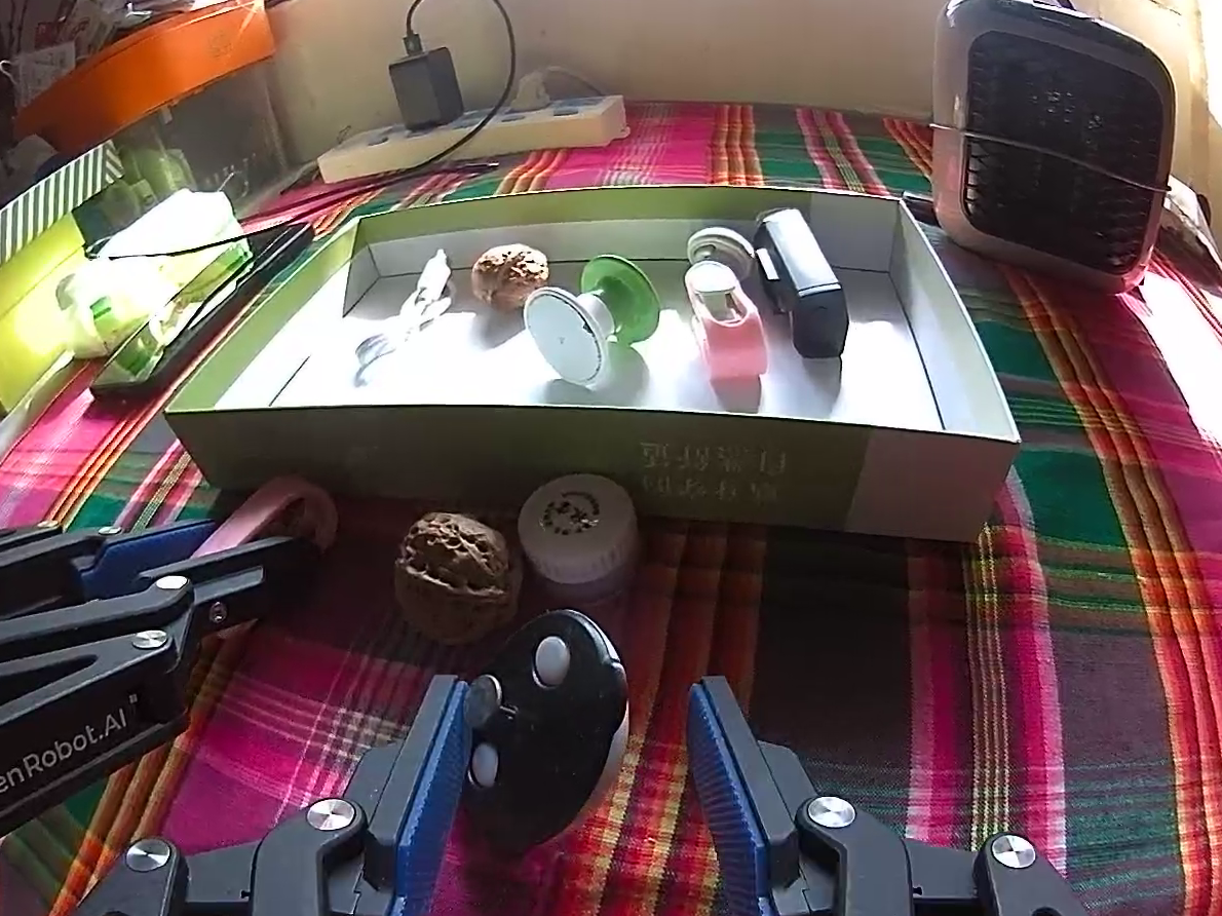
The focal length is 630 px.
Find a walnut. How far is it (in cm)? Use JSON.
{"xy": [454, 565], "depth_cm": 13.2}
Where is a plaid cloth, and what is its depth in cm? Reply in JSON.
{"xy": [1014, 699], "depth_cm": 11.4}
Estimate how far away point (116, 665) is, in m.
0.085
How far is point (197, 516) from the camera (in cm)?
19.7
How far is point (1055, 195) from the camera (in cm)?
18.4
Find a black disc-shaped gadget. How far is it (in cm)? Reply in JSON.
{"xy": [545, 718], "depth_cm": 10.5}
